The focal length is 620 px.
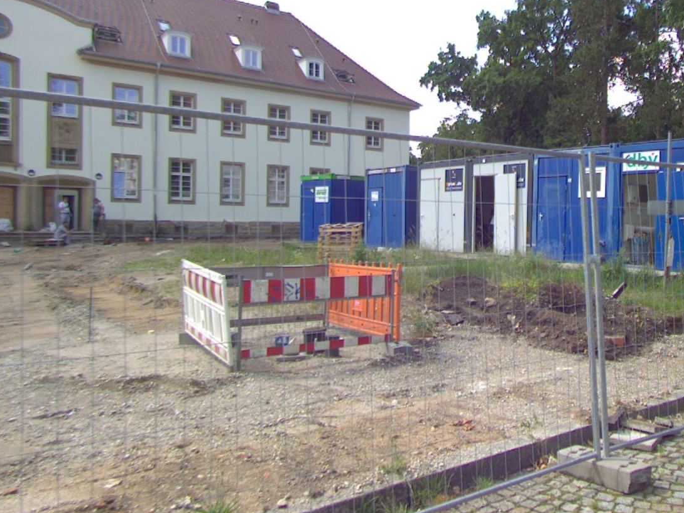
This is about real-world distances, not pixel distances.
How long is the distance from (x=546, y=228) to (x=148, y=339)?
9.86 m

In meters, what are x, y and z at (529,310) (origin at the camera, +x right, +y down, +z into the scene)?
(2.83, 0.79, 9.17)

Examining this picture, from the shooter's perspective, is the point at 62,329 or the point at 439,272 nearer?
the point at 62,329

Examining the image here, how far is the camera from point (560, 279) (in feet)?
36.5

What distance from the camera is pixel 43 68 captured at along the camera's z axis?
33751mm

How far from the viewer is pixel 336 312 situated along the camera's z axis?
32.0 ft

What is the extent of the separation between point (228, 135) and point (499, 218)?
2547 centimetres

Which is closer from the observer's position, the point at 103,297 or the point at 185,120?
the point at 103,297

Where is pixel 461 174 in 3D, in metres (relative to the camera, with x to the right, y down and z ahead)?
(3.51, -2.32, 17.87)

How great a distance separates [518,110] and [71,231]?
1731 inches

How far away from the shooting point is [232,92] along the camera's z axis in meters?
38.5

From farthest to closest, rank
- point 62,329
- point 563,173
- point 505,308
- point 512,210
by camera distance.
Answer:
point 512,210 > point 563,173 > point 62,329 > point 505,308

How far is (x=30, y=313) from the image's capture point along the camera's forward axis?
1272cm

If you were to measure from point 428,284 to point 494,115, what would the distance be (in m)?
59.2

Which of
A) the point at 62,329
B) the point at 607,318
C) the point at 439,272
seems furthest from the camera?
the point at 439,272

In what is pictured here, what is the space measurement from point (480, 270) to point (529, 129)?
54475 mm

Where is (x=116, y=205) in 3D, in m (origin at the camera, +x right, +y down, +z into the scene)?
(-12.04, -2.74, 35.85)

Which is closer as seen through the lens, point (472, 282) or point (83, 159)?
point (472, 282)

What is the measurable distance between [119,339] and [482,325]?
5.23m

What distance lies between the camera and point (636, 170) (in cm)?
1283

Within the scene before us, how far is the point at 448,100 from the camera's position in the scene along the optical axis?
237 feet

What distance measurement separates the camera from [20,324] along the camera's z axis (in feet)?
37.6

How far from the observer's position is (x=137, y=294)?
15372mm
